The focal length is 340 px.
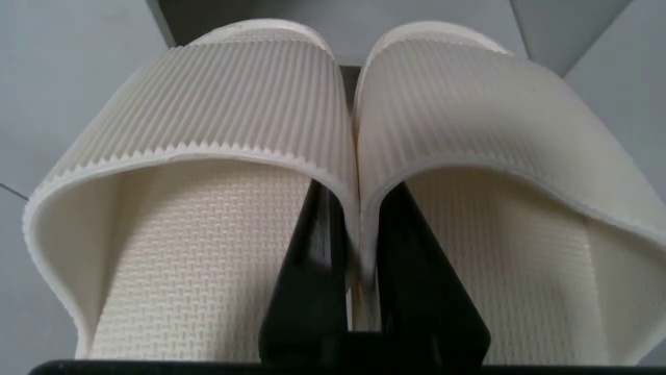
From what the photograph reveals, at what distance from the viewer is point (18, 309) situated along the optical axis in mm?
530

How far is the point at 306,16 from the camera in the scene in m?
0.281

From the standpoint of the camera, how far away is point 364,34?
0.266 m
